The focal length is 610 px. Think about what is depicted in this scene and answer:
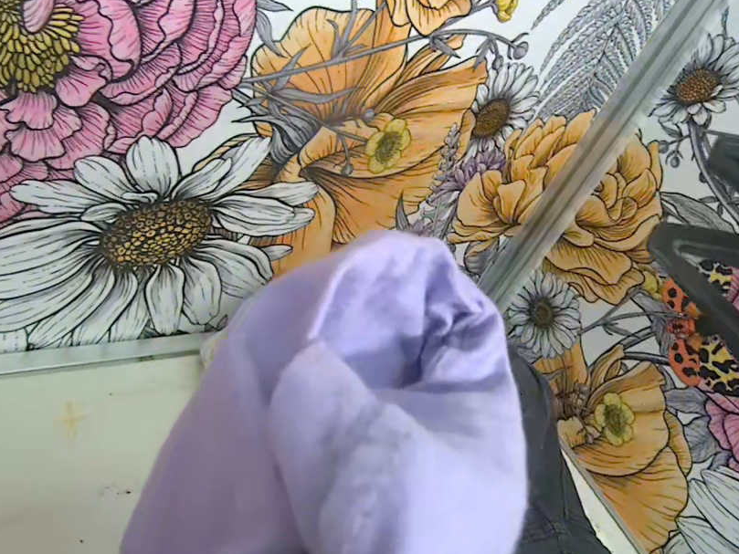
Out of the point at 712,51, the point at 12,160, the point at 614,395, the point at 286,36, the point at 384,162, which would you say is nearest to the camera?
the point at 12,160

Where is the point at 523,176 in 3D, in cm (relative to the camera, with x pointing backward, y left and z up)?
(-84.5, -21.1, 13.4)

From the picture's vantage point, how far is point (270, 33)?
0.501 metres

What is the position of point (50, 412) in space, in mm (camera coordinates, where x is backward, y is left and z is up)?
(-555, 285, -110)

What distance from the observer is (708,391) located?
77.6 cm

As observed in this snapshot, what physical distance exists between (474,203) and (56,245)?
0.511 meters

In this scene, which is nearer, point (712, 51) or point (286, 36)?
point (286, 36)

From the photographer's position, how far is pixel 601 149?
0.846 meters

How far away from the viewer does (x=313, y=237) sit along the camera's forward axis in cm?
70.1

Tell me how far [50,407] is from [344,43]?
406 millimetres

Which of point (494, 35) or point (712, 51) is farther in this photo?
point (712, 51)

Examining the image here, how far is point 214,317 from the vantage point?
712mm

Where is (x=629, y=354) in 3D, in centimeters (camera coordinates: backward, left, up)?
(-85.3, -35.0, -9.2)

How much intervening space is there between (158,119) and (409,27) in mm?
245

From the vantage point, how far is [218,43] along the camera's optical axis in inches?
18.99

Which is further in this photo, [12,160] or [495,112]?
[495,112]

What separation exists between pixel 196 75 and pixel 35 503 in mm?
346

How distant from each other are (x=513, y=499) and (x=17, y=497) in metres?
0.514

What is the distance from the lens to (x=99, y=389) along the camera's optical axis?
0.591 m

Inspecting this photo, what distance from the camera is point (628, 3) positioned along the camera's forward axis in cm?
70.4

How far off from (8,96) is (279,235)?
0.990 ft

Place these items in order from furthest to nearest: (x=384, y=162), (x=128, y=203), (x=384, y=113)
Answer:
(x=384, y=162), (x=384, y=113), (x=128, y=203)

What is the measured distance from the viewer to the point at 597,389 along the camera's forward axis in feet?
2.927
